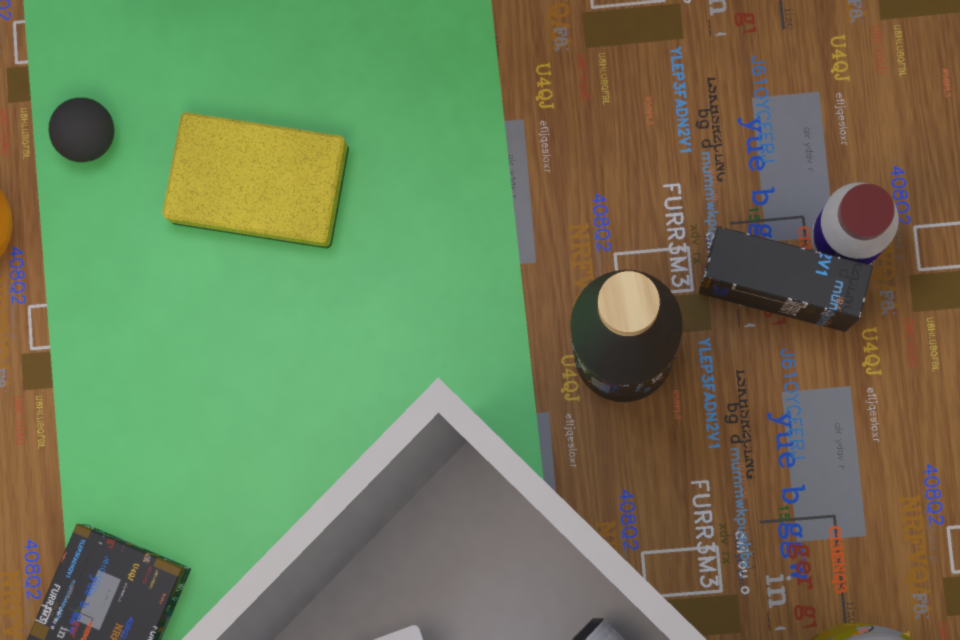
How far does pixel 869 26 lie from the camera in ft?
3.973

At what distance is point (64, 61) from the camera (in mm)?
1239

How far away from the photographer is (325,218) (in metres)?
1.190

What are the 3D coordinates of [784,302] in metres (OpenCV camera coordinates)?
(0.175, -0.010, 1.140)

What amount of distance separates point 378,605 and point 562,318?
0.205 meters

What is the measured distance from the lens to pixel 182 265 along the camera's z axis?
1.218 meters

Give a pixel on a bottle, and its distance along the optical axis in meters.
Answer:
(856, 223), 1.100 meters

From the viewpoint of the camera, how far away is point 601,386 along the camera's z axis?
3.683ft

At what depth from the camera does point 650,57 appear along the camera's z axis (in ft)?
3.992

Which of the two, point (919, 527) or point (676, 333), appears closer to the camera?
point (676, 333)

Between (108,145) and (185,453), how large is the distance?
0.194 meters

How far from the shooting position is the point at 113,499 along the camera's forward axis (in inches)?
47.34

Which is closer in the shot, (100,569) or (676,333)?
(676,333)

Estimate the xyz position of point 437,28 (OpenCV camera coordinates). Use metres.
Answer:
(-0.026, -0.181, 1.227)

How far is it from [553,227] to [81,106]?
29.5cm

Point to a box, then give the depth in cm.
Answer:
[785,279], 112.6 cm

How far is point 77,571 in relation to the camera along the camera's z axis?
117.1 cm

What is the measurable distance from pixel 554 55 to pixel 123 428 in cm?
35.0

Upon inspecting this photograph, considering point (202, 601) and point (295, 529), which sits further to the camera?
point (202, 601)
